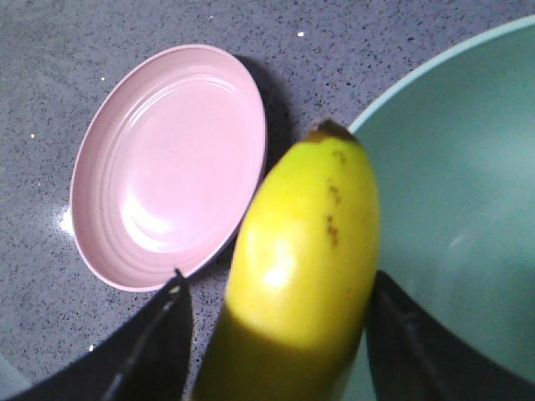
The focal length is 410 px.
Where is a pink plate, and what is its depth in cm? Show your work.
Location: (170, 164)
Edges: (111, 285), (223, 51)
Size in pixels = √((223 - 111)² + (285 - 51)²) = 259 px
Physical size ≈ 19.3 cm
Distance = focal length × physical size / size in pixels = 410 × 19.3 / 259 = 30.6 cm
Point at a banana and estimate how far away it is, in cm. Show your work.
Location: (285, 340)
Edges: (234, 252), (370, 291)
Size in pixels = √((370 - 234)² + (291 - 252)²) = 141 px
Physical size ≈ 3.4 cm
Distance = focal length × physical size / size in pixels = 410 × 3.4 / 141 = 9.9 cm
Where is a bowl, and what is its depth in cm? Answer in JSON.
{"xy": [448, 135], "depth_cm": 18.0}
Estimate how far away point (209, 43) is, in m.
0.363
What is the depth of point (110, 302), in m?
0.334
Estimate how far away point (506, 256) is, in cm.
19.7
